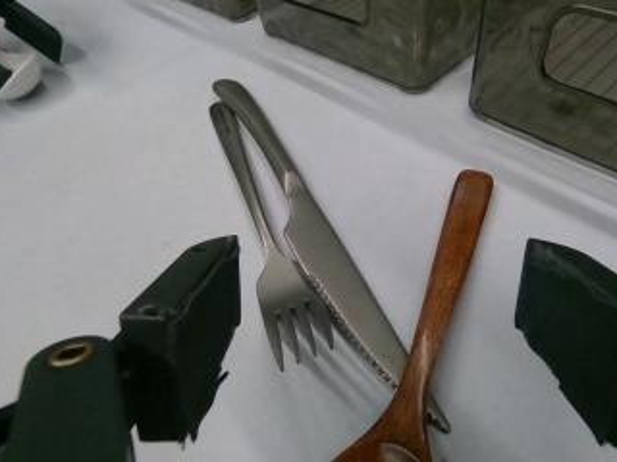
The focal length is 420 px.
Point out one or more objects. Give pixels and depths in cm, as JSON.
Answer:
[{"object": "brown wooden spoon", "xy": [430, 318], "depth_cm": 14.0}]

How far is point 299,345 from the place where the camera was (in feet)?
0.50

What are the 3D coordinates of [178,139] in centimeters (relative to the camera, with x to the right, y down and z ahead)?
(-7.5, -5.4, 25.0)

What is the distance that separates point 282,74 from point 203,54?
0.248 ft

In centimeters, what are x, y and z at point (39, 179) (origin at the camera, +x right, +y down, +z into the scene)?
(-15.6, -3.0, 25.2)

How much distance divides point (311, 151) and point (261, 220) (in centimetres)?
5.1

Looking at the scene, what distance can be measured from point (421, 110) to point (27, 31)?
0.986 feet

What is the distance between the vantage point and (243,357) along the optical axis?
155mm

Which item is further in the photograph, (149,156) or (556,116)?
(149,156)

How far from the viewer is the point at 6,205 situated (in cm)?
24.3

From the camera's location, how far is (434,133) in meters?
0.21

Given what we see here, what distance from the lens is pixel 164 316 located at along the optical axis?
0.07 meters

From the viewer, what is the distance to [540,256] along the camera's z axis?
88 millimetres

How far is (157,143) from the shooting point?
25.2cm

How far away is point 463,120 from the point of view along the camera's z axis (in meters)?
0.21

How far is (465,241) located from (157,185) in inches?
6.27

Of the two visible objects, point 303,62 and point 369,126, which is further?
point 303,62

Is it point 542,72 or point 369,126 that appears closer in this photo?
point 542,72
